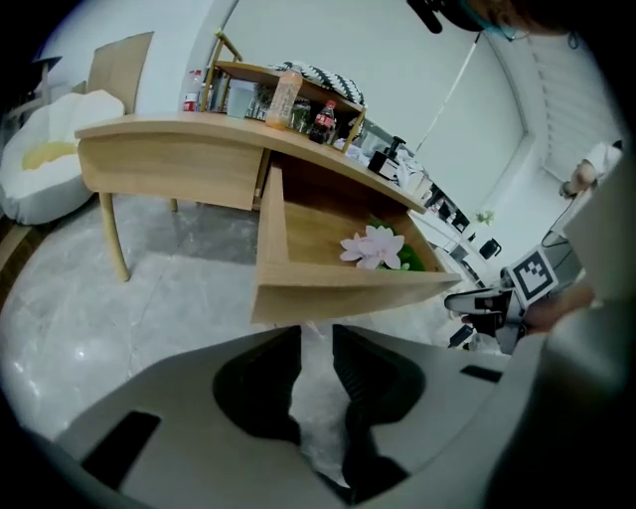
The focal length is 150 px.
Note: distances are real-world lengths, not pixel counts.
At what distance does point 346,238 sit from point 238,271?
1.384 feet

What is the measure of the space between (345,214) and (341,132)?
29.63 inches

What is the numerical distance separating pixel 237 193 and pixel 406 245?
375mm

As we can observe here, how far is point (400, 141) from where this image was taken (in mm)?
367

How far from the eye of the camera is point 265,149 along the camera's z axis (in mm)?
195

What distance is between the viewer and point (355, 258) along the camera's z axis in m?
0.23

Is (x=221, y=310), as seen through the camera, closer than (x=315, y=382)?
No

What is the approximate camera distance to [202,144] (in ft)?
0.49

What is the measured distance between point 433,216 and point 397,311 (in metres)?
1.32

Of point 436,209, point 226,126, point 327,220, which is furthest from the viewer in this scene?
point 436,209

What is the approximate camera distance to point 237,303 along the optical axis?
0.43 metres

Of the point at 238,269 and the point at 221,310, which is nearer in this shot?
the point at 221,310

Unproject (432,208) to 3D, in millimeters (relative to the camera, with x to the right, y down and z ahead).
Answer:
(1287, -515, 1408)

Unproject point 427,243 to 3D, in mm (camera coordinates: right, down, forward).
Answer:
(248, -25, 296)

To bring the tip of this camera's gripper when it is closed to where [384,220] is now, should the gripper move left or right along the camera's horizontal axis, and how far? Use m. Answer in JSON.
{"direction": "right", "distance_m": 0.180}

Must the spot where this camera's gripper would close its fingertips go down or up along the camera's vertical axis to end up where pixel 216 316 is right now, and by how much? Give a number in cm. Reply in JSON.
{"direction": "down", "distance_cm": 13.2}

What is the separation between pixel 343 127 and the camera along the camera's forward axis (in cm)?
69.3

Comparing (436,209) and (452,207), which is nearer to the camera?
(436,209)

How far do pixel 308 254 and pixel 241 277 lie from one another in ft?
1.28

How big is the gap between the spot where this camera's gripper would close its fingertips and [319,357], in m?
0.41

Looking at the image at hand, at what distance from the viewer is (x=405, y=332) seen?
62.7 centimetres

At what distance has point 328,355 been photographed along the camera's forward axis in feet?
1.40

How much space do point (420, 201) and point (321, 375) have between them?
1566 mm

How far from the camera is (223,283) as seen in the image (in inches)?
17.72

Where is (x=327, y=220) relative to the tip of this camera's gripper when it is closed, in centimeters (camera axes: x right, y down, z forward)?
(1.0, -11.9, 17.4)

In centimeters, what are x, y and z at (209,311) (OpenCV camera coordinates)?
(-32.4, 17.2, 37.4)

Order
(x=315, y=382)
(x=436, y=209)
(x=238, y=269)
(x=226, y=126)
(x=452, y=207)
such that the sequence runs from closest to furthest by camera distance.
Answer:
(x=226, y=126)
(x=315, y=382)
(x=238, y=269)
(x=436, y=209)
(x=452, y=207)
